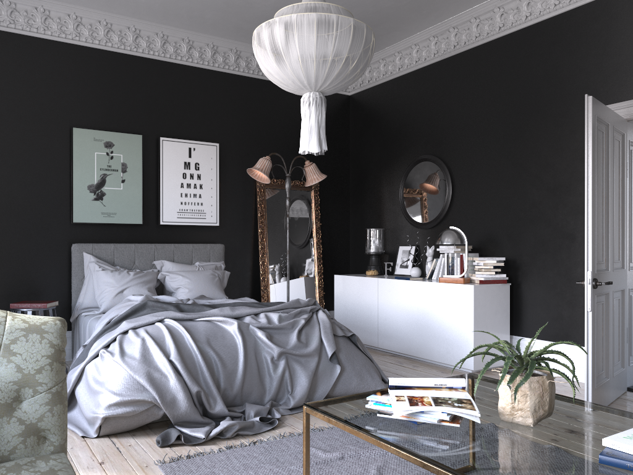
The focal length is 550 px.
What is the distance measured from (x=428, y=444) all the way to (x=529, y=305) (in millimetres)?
4101

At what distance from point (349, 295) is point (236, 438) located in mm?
3692

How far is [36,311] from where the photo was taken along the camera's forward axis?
5.58 metres

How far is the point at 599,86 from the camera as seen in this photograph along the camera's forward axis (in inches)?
197

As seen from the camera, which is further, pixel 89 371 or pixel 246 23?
pixel 246 23

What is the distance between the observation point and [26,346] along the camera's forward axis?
2.24m

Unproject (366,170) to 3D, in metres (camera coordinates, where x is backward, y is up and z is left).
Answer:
(-7.87, 1.12, -0.71)

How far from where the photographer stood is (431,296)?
19.3 ft

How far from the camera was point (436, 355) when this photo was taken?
5.82 m

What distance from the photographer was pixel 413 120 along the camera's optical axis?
7052mm

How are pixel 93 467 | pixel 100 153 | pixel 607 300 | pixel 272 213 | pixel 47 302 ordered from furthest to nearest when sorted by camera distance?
pixel 272 213 → pixel 100 153 → pixel 47 302 → pixel 607 300 → pixel 93 467

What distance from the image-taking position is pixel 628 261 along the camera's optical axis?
487cm

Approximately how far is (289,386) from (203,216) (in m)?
3.26

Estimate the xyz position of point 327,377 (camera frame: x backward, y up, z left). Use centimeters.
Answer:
(-446, -105, -9)

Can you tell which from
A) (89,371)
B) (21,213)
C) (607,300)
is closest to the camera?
(89,371)

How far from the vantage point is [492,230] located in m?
6.00

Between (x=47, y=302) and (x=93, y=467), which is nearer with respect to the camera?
(x=93, y=467)

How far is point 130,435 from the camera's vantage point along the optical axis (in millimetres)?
3687

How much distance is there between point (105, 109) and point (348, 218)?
12.0ft

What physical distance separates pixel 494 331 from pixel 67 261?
4654mm

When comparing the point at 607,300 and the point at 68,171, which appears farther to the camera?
the point at 68,171

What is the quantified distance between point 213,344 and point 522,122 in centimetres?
387

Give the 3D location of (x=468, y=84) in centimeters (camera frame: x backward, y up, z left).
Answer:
(-629, 188, -174)
